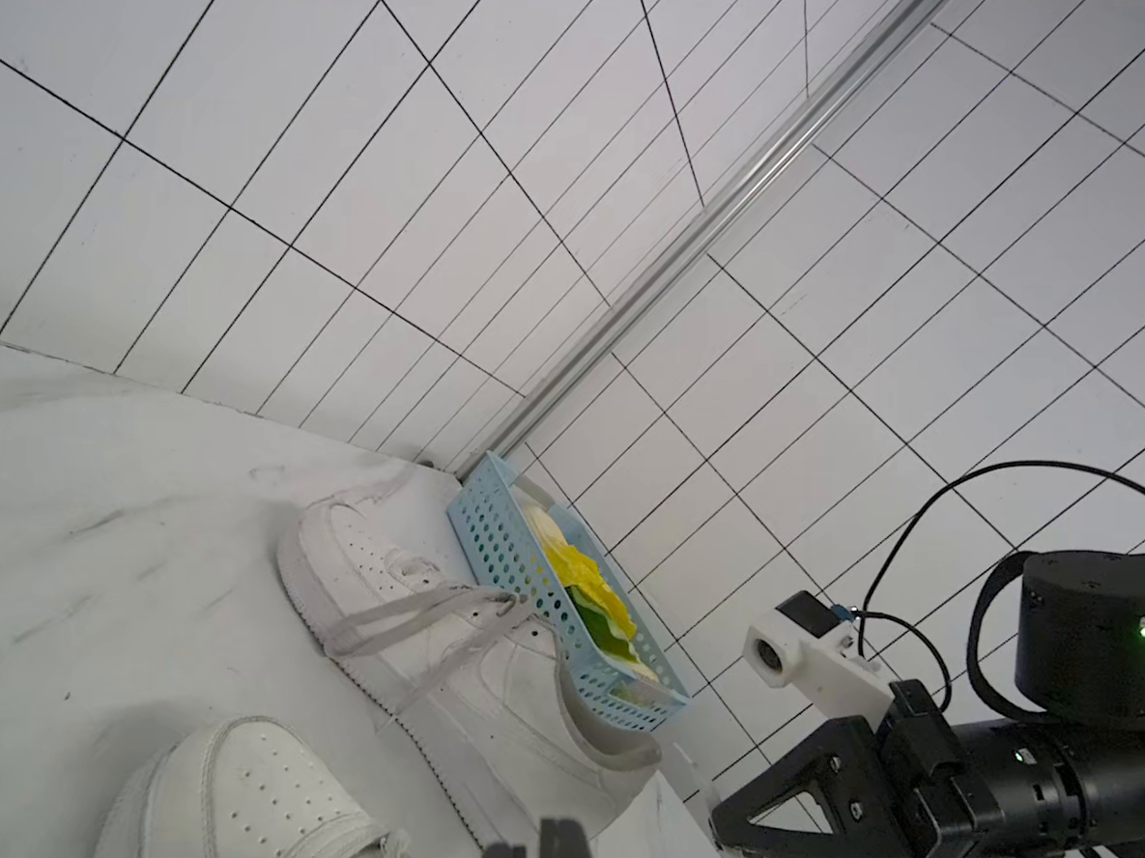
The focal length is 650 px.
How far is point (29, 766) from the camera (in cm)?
24.1
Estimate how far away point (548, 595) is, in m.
0.593
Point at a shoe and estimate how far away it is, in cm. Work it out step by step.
Position in the image: (448, 652)
Endpoints: (313, 506), (600, 829)
Apparent size = √((600 − 313)² + (829 − 506)²) = 432 px
Physical size ≈ 25.9 cm
Depth = focal length × physical size ÷ apparent size = 650 × 25.9 ÷ 432 = 39.0 cm
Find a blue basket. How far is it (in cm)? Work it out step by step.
Position in the image: (635, 704)
Endpoints: (468, 480), (674, 713)
Apparent size = √((674 − 468)² + (713 − 480)²) = 311 px
Physical size ≈ 30.6 cm
Depth = focal length × physical size ÷ apparent size = 650 × 30.6 ÷ 311 = 64.0 cm
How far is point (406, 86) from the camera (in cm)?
44.6
